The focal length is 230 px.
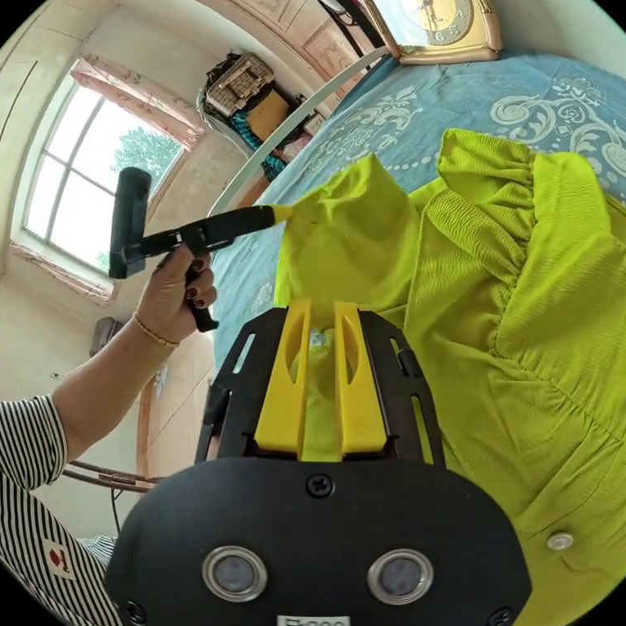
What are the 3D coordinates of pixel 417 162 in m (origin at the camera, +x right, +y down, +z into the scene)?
(0.164, -0.238, 0.297)

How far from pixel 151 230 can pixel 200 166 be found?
3.733 feet

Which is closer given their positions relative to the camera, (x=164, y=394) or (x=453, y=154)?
(x=453, y=154)

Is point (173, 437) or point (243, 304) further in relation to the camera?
point (173, 437)

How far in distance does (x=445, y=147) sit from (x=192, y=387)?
255.2cm

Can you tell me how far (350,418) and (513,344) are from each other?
157 mm

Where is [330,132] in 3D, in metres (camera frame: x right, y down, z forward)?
(0.048, -0.537, 0.562)

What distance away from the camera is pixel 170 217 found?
9.018ft

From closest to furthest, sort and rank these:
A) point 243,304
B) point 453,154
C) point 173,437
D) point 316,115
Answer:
point 453,154
point 243,304
point 316,115
point 173,437

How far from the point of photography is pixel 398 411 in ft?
0.22

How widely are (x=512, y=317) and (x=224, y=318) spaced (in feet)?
1.78

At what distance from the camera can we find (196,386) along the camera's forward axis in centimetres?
206.1

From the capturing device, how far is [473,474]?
125 millimetres

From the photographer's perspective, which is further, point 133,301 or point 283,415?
point 133,301

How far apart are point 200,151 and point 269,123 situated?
1140 millimetres

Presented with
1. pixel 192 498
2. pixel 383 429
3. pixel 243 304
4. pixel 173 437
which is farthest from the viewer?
pixel 173 437

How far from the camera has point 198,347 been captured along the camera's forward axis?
2.38m

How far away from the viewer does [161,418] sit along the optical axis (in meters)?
2.60

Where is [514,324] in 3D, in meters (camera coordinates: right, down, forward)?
(0.152, 0.009, 0.133)

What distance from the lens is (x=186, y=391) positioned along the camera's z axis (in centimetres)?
223.1

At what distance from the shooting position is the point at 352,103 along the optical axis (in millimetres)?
562

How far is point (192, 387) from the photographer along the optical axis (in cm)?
214.2

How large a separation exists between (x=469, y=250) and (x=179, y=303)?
0.29m
